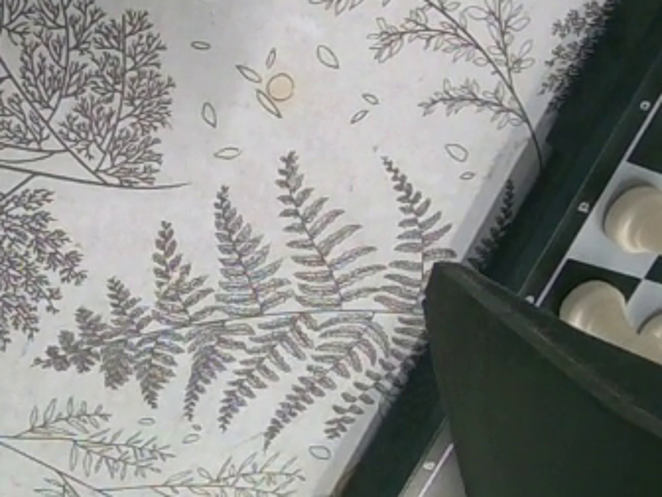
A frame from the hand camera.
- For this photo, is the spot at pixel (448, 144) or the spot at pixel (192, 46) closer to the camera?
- The nearer one is the spot at pixel (192, 46).
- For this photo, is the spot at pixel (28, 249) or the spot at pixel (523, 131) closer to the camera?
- The nearer one is the spot at pixel (28, 249).
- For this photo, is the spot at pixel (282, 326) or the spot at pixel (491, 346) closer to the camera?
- The nearer one is the spot at pixel (491, 346).
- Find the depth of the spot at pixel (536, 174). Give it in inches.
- 10.2 inches or so.
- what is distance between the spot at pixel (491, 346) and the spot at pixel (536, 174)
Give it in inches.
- About 5.8 inches apart.
